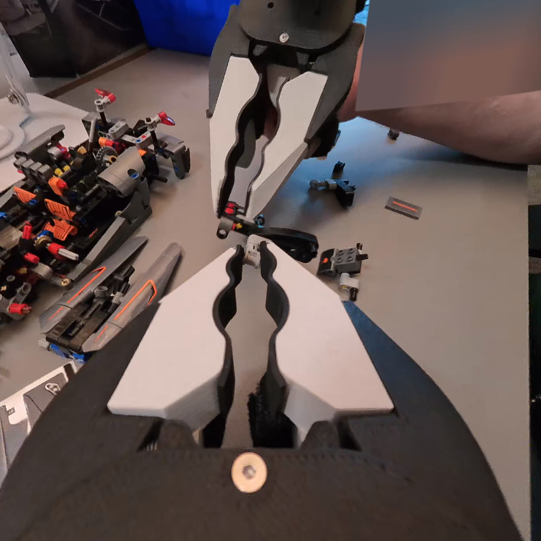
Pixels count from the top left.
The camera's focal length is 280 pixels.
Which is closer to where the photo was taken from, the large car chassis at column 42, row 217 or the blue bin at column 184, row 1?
large car chassis
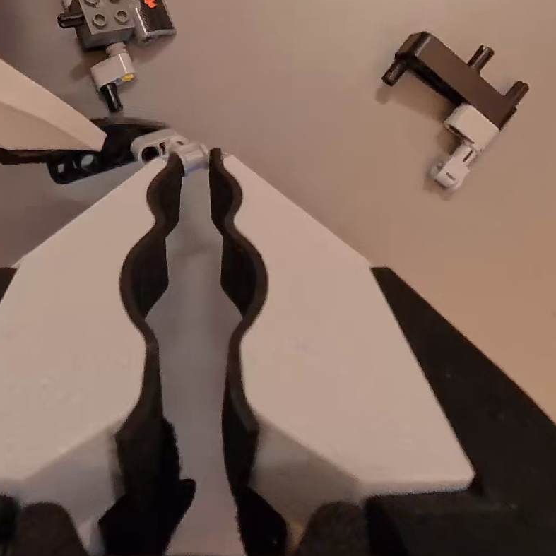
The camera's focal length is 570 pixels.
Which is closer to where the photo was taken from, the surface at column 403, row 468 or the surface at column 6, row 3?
surface at column 403, row 468
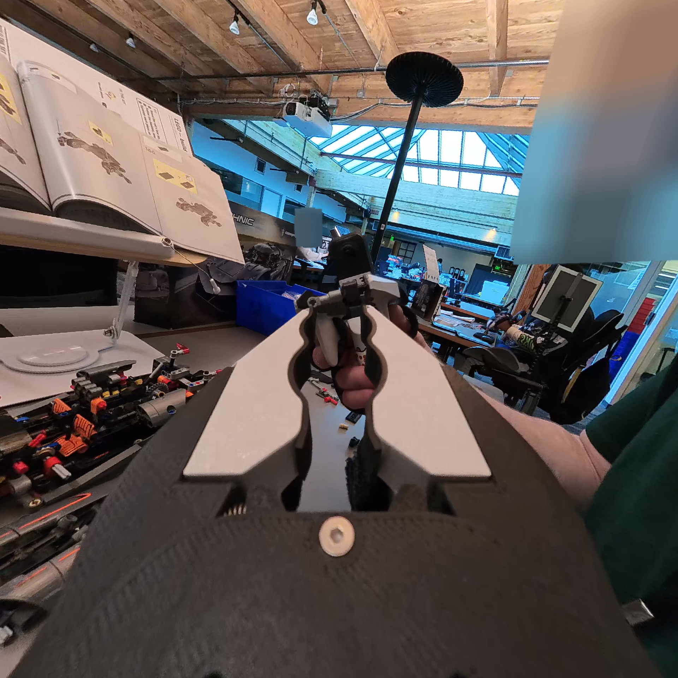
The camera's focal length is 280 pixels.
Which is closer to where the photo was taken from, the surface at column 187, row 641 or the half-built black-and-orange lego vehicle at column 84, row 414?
surface at column 187, row 641
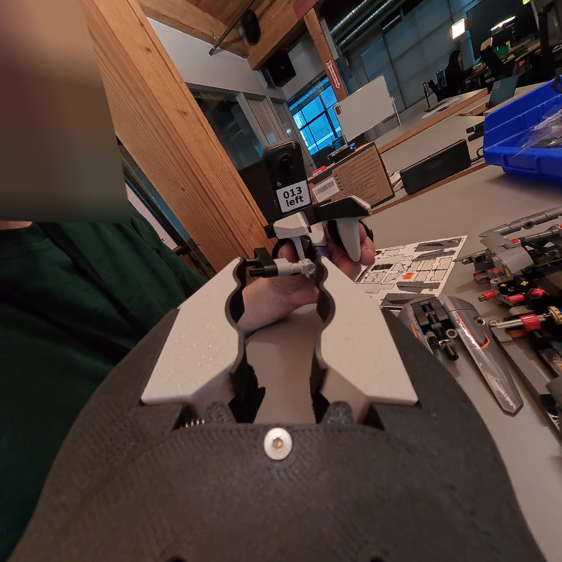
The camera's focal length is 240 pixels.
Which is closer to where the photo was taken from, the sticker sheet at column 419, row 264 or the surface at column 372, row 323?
surface at column 372, row 323
